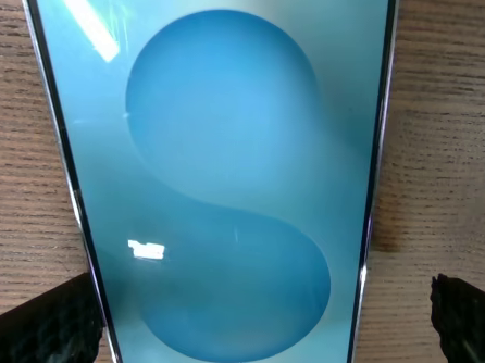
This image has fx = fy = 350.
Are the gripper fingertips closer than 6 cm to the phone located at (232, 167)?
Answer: Yes
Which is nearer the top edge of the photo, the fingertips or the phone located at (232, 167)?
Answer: The phone located at (232, 167)
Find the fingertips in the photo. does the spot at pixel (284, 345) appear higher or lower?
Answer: Lower
